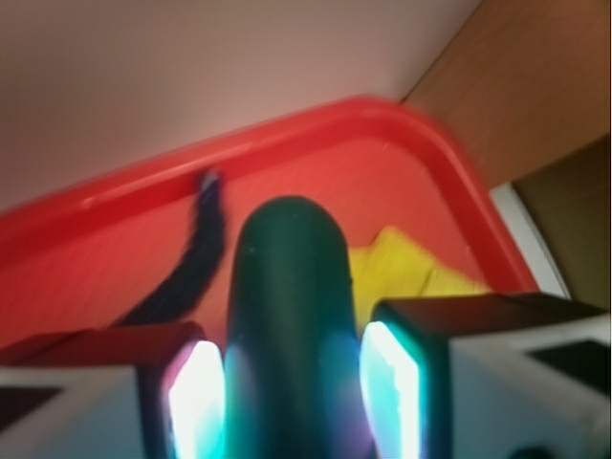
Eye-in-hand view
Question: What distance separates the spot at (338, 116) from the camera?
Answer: 175 mm

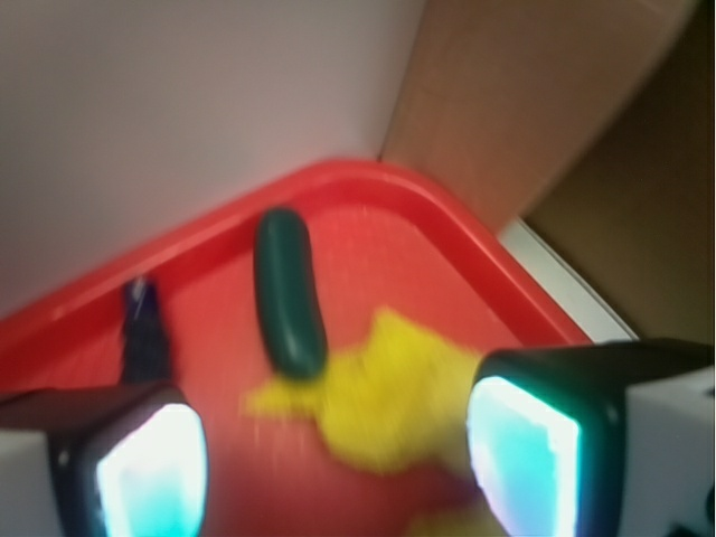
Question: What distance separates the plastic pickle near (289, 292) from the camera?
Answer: 136 mm

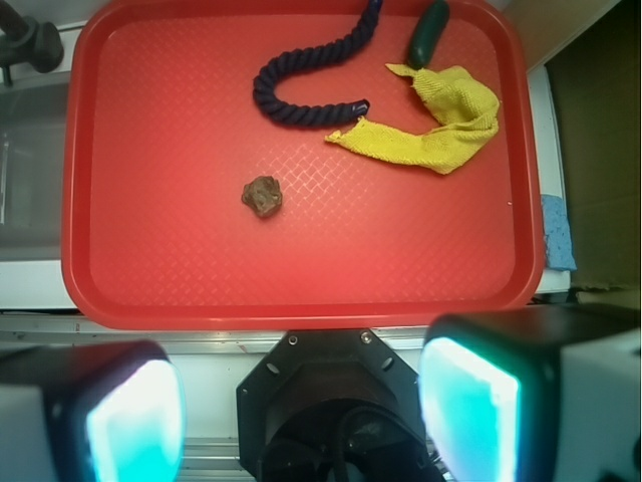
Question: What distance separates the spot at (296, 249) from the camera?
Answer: 290 mm

